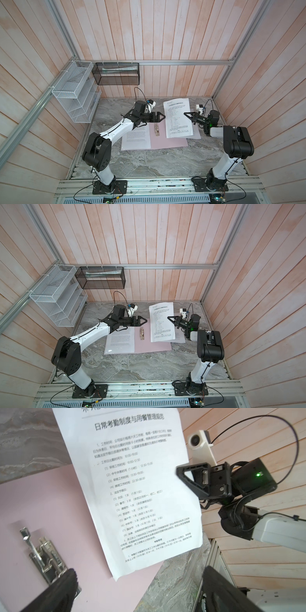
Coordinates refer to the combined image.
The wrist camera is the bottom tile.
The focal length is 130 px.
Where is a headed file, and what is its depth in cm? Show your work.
Location: (129, 476)
Opposite edges: (81, 487), (186, 449)
Size in the image = √((186 − 81)² + (487 − 449)²) = 112 px
Actual size ≈ 20.2 cm
Distance = focal length × actual size ÷ size in the image = 130 × 20.2 ÷ 112 = 23.4 cm
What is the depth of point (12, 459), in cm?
21.5
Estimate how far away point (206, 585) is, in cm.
8.9
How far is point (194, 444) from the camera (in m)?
0.289
